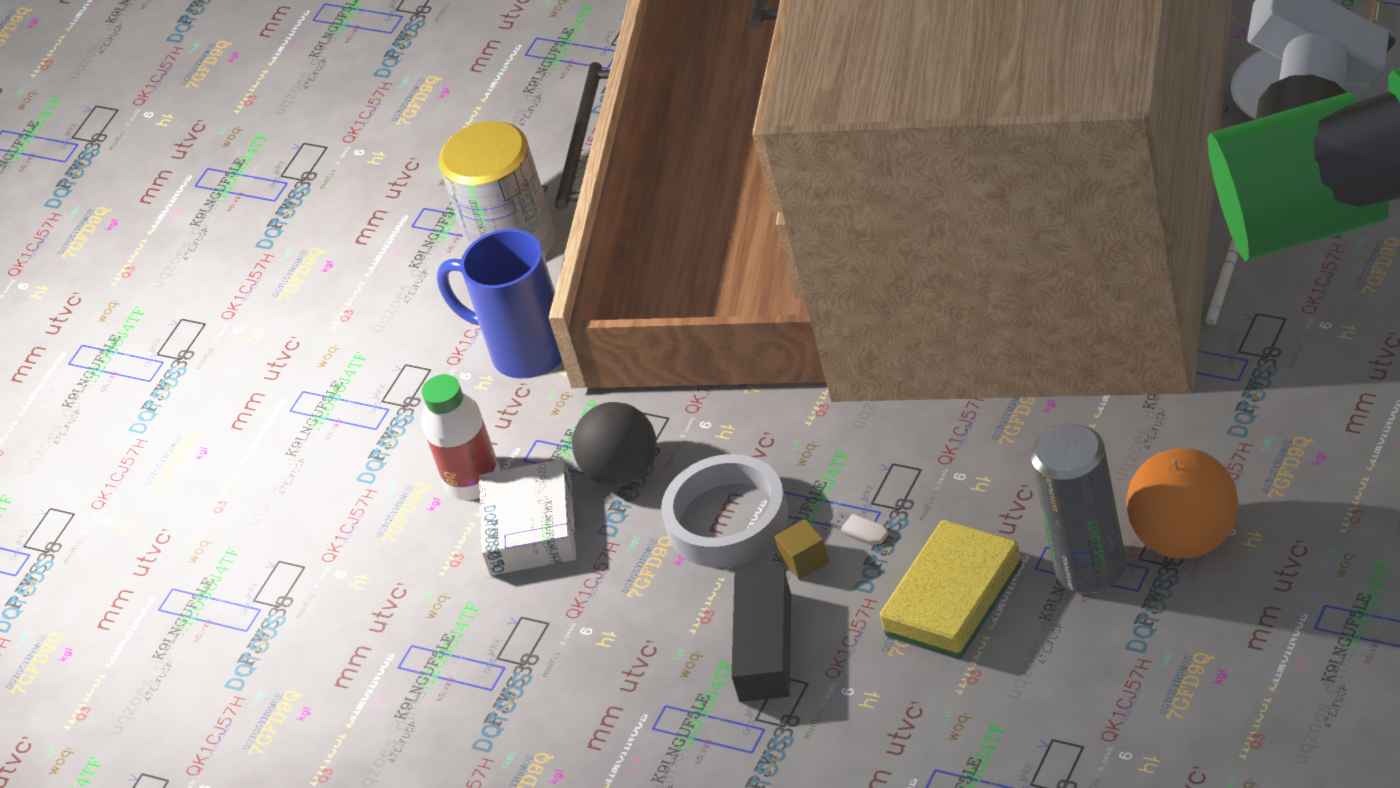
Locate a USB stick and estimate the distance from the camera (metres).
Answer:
[860, 528], 3.060 metres

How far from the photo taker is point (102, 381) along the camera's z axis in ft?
10.99

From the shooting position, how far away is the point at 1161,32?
9.746 ft

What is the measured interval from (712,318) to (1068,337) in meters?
0.28

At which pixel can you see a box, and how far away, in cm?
[527, 517], 310.8 cm

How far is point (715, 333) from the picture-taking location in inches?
124.05

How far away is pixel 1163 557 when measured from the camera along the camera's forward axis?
2.99 meters

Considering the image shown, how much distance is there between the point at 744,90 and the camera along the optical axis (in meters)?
3.42

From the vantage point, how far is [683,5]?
11.519 feet

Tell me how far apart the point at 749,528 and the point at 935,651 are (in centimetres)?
18.4

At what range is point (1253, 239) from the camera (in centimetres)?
275.6

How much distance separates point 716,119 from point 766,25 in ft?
0.39

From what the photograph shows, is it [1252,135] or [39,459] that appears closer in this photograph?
[1252,135]

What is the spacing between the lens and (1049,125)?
291.4cm

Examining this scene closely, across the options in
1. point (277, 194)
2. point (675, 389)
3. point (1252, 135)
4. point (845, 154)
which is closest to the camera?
point (1252, 135)

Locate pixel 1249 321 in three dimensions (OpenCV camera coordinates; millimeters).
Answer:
(424, -56, 3137)

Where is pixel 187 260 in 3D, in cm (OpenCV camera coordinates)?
(-43.3, -11.3, 343.3)

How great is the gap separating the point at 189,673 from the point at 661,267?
514mm
